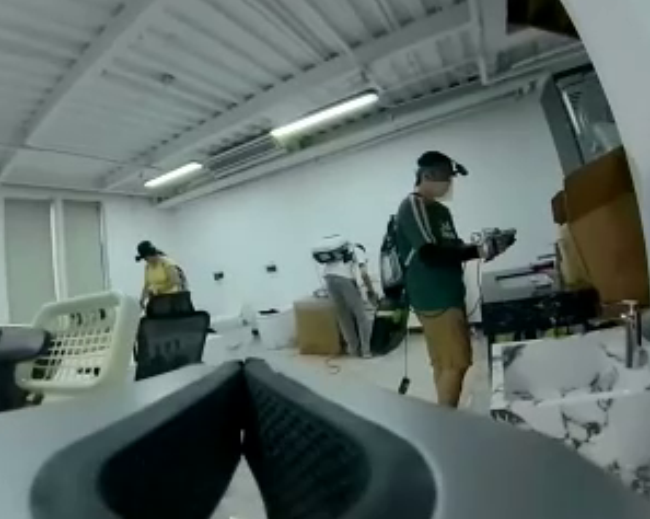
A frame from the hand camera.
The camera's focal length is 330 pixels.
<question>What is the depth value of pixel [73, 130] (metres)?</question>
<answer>2.66</answer>
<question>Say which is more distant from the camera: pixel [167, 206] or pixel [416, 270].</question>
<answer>pixel [167, 206]</answer>
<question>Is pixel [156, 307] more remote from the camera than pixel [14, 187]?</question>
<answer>No</answer>
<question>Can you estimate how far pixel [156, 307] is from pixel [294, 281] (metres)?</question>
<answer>2.76</answer>
